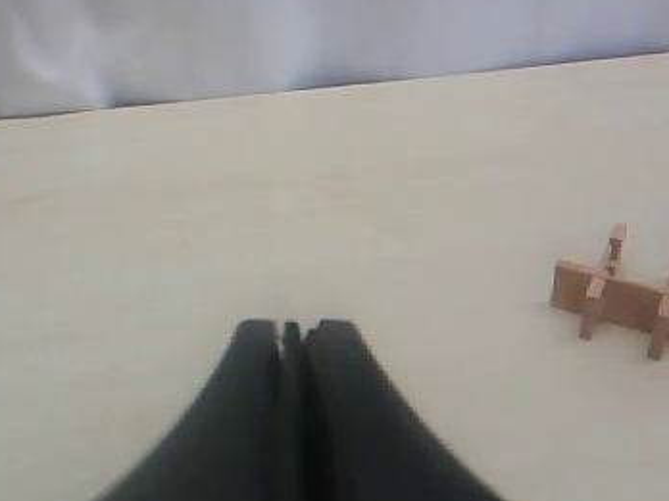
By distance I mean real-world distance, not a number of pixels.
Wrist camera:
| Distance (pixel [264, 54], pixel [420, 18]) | 0.118 m |
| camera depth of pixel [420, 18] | 0.685 m |
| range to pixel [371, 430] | 0.092 m |
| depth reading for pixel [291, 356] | 0.105 m |
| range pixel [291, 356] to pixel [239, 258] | 0.408 m |
